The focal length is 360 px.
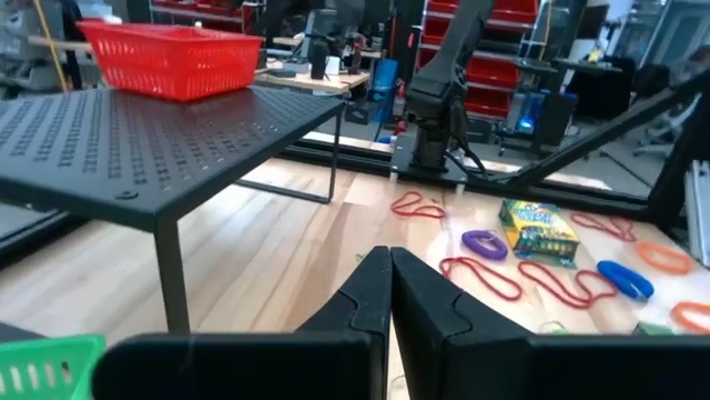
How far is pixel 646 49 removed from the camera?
3.837 m

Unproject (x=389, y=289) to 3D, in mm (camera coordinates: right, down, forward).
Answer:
(7, 19, 79)

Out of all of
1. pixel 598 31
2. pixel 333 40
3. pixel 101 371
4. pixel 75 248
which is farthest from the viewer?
pixel 598 31

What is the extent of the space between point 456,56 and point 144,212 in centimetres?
48.3

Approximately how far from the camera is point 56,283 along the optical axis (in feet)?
0.979

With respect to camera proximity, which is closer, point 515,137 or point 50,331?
point 50,331

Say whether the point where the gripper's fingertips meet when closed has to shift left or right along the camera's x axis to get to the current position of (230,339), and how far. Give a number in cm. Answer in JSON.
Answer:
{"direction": "left", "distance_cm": 2.3}

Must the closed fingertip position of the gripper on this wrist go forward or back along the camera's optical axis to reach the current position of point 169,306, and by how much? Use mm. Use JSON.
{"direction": "forward", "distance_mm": 79}

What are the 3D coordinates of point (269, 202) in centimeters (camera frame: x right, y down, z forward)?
(-11.7, -0.1, 47.2)

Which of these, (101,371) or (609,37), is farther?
(609,37)

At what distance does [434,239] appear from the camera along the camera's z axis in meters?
0.435

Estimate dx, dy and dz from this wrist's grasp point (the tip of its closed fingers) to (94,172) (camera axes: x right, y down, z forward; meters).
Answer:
(-0.149, -0.035, 0.078)

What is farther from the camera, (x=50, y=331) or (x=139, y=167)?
(x=50, y=331)

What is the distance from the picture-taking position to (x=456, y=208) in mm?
523

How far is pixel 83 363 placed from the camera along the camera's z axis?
18.9 cm

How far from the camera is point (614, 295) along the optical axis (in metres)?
0.377

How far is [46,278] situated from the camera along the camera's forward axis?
0.304m

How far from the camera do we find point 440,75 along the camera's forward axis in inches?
20.48

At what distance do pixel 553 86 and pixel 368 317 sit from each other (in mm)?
4056

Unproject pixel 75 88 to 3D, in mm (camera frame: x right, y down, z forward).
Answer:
(-1766, -718, 2224)

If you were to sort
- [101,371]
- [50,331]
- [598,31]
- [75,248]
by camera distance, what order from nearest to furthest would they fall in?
1. [101,371]
2. [50,331]
3. [75,248]
4. [598,31]

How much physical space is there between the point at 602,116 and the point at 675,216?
3.720 m

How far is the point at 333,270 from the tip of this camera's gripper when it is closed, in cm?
25.6

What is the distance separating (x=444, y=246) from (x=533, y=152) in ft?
11.844

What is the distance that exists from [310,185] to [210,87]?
0.679 ft

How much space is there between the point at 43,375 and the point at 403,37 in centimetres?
391.7

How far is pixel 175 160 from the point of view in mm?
214
